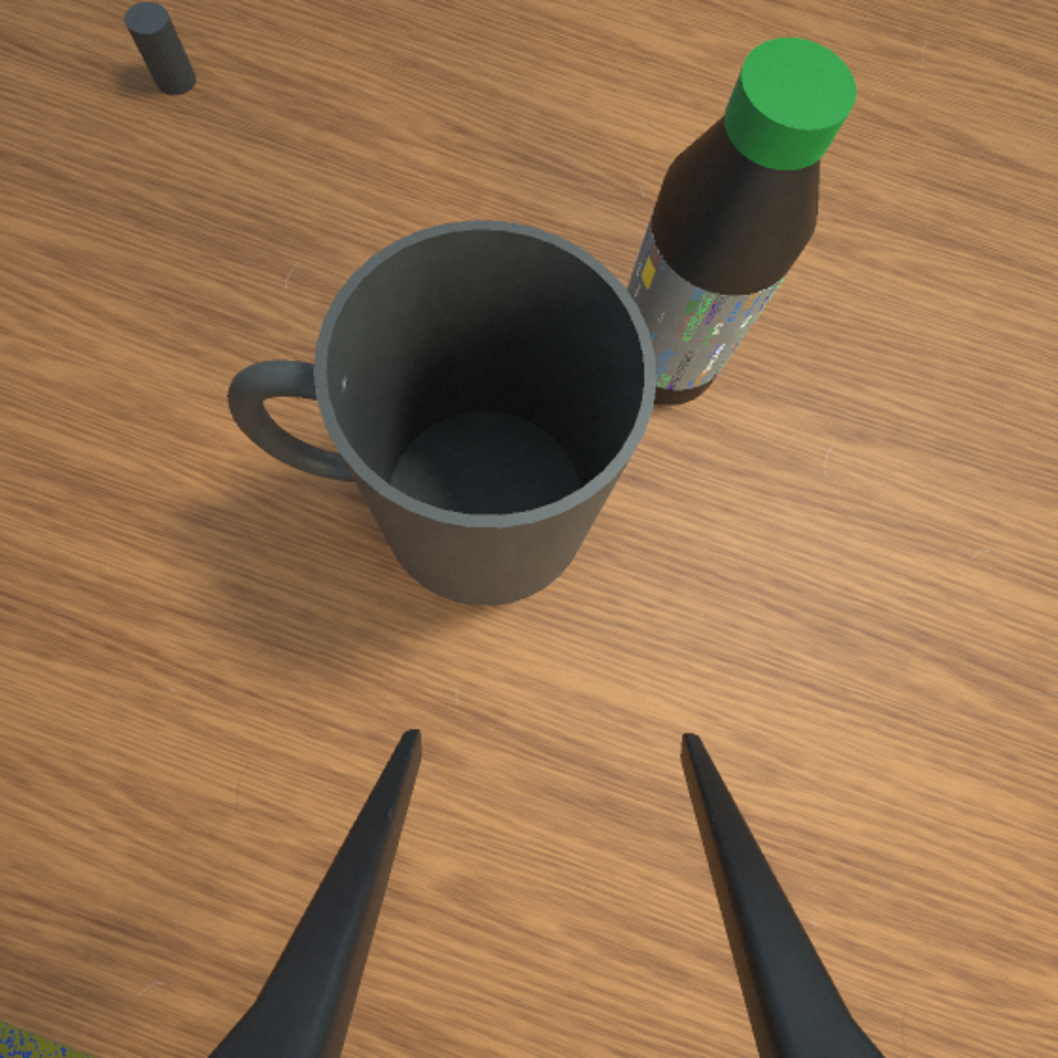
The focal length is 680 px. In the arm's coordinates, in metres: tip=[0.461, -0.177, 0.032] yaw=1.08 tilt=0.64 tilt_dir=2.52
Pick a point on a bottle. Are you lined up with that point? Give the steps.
Bottle: at (737, 212)
Spot straight below the gripper: (517, 731)
Offset right in the image ~ 0.056 m
Offset up in the image ~ 0.144 m
Image right, in the arm's axes = (cos(yaw), sin(yaw)) = (cos(1.08), sin(1.08)) = (0.471, 0.882)
Image up, in the arm's axes = (-sin(yaw), cos(yaw)) = (-0.882, 0.471)
Move = offset right * image right + offset up * image up = 0.056 * (0.471, 0.882) + 0.144 * (-0.882, 0.471) = (-0.101, 0.117) m
New position = tip + move = (0.461, -0.177) + (-0.101, 0.117) = (0.360, -0.060) m
Length of the move = sqrt((-0.101)**2 + 0.117**2) = 0.155 m
Lined up (within 0.02 m)? 0.155 >= 0.02, so no
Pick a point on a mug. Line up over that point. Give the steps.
Mug: at (471, 401)
Spot straight below the gripper: (517, 731)
Offset right in the image ~ -0.021 m
Offset up in the image ~ 0.128 m
Image right, in the arm's axes = (cos(yaw), sin(yaw)) = (cos(1.08), sin(1.08)) = (0.471, 0.882)
Image up, in the arm's axes = (-sin(yaw), cos(yaw)) = (-0.882, 0.471)
Move = offset right * image right + offset up * image up = -0.021 * (0.471, 0.882) + 0.128 * (-0.882, 0.471) = (-0.123, 0.042) m
New position = tip + move = (0.461, -0.177) + (-0.123, 0.042) = (0.338, -0.135) m
Length of the move = sqrt((-0.123)**2 + 0.042**2) = 0.130 m
Lined up already (within 0.02 m)? 0.130 >= 0.02, so no
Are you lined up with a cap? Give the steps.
Cap: at (161, 48)
Spot straight below the gripper: (517, 731)
Offset right in the image ~ -0.164 m
Offset up in the image ~ 0.289 m
Image right, in the arm's axes = (cos(yaw), sin(yaw)) = (cos(1.08), sin(1.08)) = (0.471, 0.882)
Image up, in the arm's axes = (-sin(yaw), cos(yaw)) = (-0.882, 0.471)
Move = offset right * image right + offset up * image up = -0.164 * (0.471, 0.882) + 0.289 * (-0.882, 0.471) = (-0.332, -0.009) m
New position = tip + move = (0.461, -0.177) + (-0.332, -0.009) = (0.129, -0.186) m
Length of the move = sqrt((-0.332)**2 + (-0.009)**2) = 0.332 m
Lined up (within 0.02 m)? 0.332 >= 0.02, so no
